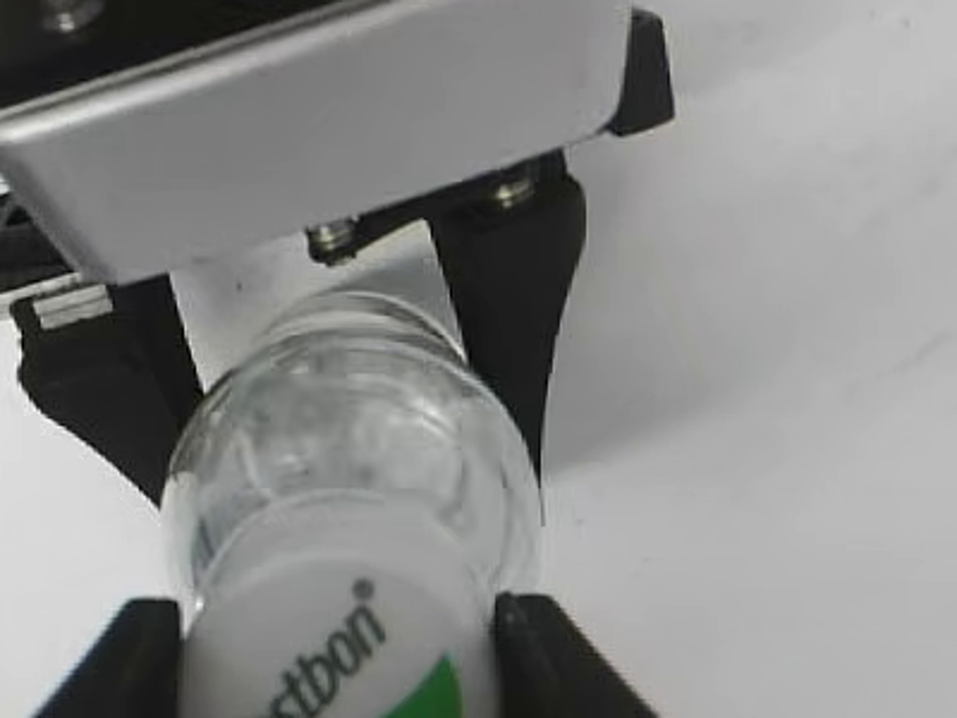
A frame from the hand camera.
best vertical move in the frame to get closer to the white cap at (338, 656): up
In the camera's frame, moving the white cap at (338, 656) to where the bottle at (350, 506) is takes 0.0in right, 0.5in up and 0.3in forward.
